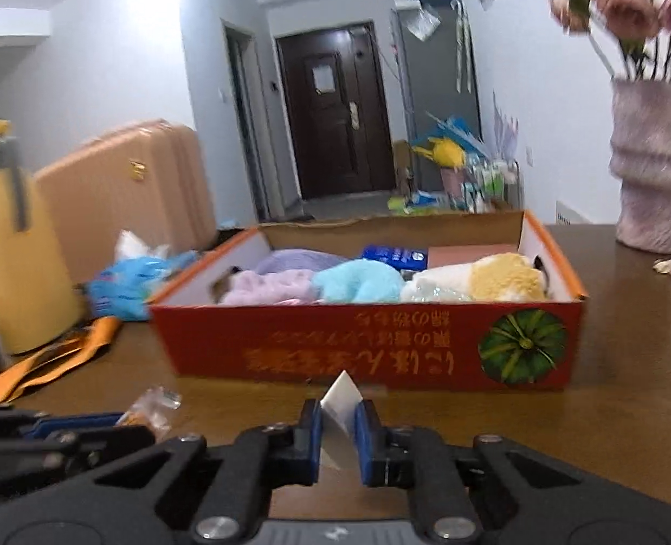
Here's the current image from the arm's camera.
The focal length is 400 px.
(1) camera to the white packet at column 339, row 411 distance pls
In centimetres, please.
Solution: 12.9
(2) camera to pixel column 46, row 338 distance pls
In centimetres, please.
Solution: 43.9
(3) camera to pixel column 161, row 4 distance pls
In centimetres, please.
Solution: 225.5
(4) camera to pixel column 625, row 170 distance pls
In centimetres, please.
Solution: 43.0
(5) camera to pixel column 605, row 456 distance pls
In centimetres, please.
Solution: 17.6
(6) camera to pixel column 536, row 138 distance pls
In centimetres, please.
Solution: 151.7
